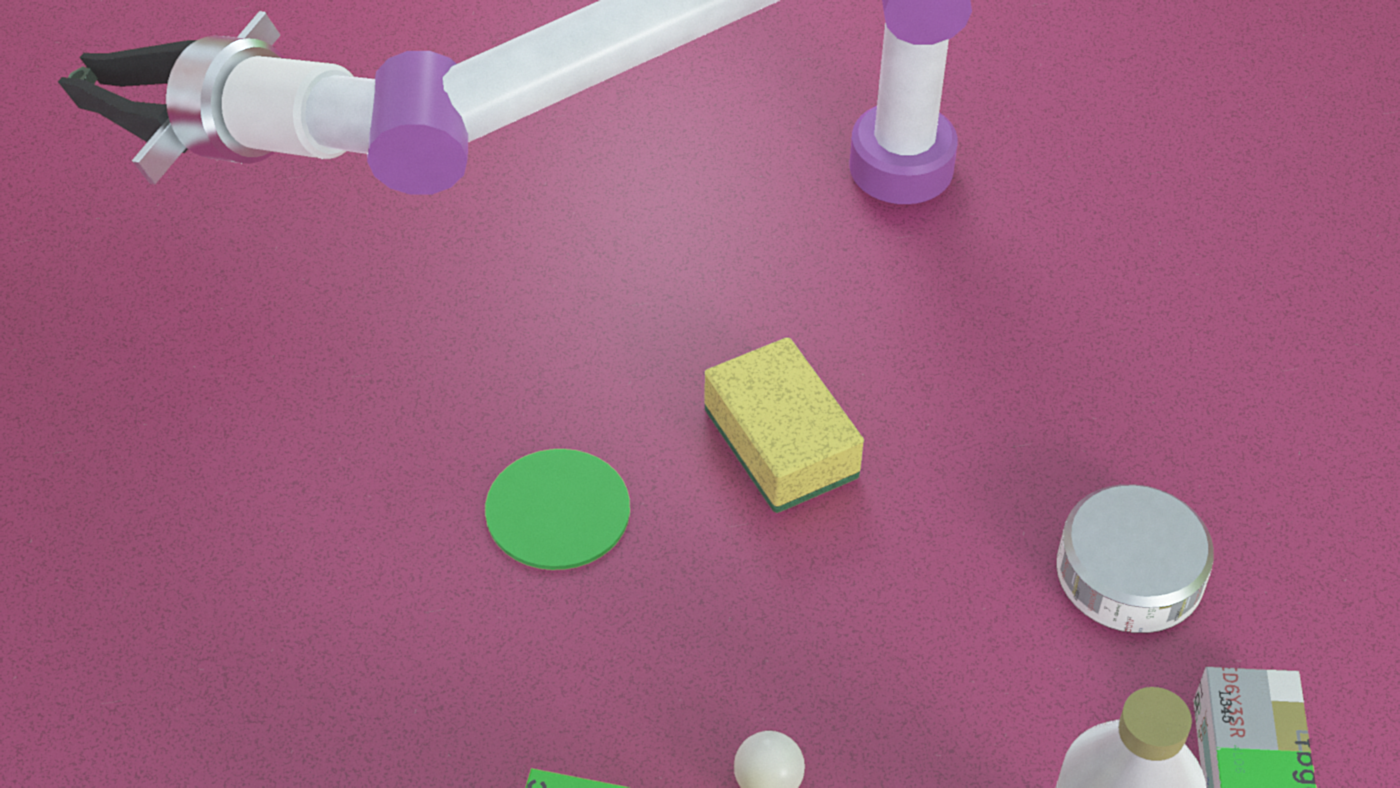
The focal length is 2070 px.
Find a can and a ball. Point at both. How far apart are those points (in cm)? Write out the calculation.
Can: at (1134, 558), depth ≈ 116.8 cm
Ball: at (769, 762), depth ≈ 108.4 cm
Difference across the image ≈ 23.1 cm
Depth difference = 116.8 - 108.4 = 8.4 cm
Straight-line distance = sqrt(difference across the image^2 + depth difference^2) = sqrt(23.1^2 + 8.4^2) = 24.6 cm
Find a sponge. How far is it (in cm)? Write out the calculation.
Pixel: (782, 424)
Edge pixels: (738, 357), (828, 490)
Size in pixels = sqrt((828 - 738)^2 + (490 - 357)^2) = 161 px
Physical size ≈ 9.8 cm
Depth = focal length * physical size / size in pixels = 2070 * 9.8 / 161 = 126.0 cm
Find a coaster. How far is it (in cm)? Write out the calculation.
Pixel: (557, 509)
Edge pixels: (486, 509), (629, 509)
Size in pixels = 629 - 486 = 143 px
Physical size ≈ 8.4 cm
Depth = focal length * physical size / size in pixels = 2070 * 8.4 / 143 = 121.6 cm
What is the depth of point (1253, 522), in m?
1.227
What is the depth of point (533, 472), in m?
1.242
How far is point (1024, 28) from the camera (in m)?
1.503
